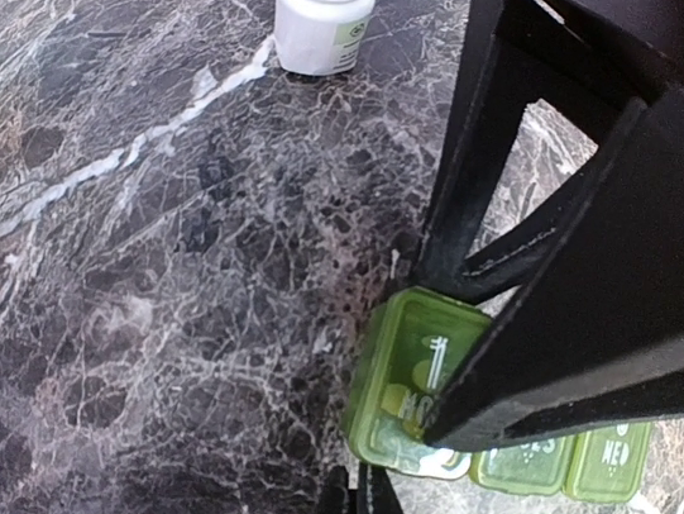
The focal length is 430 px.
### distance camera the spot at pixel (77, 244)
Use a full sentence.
Measured from the camera, the spot at pixel (77, 244) is 11.1 cm away.

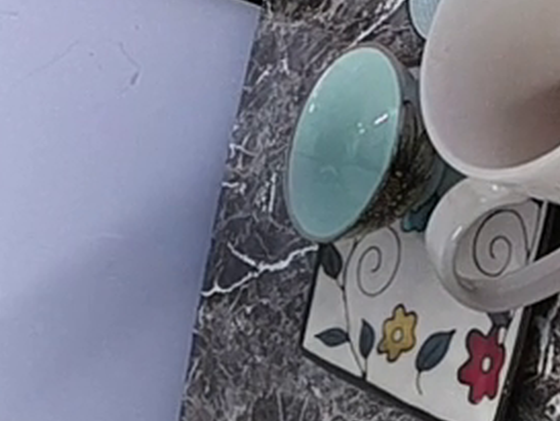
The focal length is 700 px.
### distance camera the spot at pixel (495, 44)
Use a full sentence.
Measured from the camera, the spot at pixel (495, 44) is 23.2 cm away.

